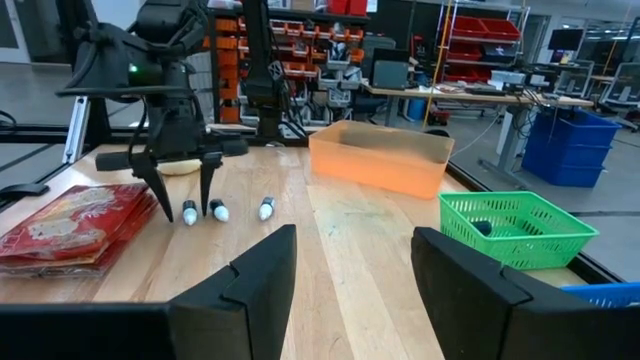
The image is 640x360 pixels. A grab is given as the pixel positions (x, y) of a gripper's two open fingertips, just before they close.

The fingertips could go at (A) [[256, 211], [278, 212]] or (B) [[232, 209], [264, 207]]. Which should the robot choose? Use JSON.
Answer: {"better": "A", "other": "finger_hits_object"}

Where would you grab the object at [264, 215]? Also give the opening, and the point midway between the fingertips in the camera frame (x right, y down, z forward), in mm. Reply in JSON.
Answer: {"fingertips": [[254, 210], [280, 213]], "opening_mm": 39, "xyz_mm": [-78, 42, 471]}

